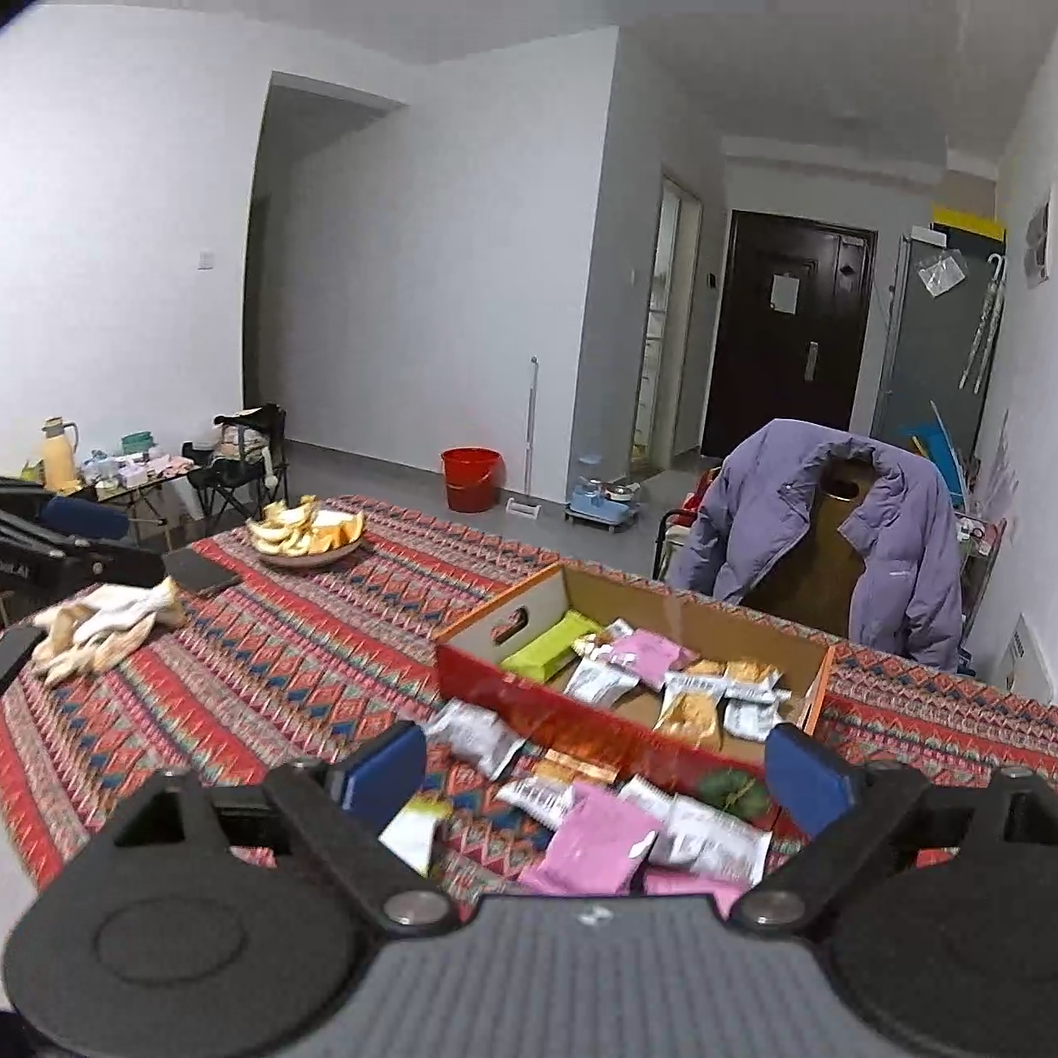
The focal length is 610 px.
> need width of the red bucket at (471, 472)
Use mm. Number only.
293
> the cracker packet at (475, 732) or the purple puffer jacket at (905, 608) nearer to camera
cracker packet
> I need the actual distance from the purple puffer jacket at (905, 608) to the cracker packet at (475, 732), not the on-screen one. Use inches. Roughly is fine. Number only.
41
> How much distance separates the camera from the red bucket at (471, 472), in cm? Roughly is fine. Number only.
314
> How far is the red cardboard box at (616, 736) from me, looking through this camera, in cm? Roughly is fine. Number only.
46
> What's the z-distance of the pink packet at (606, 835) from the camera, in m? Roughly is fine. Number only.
0.39
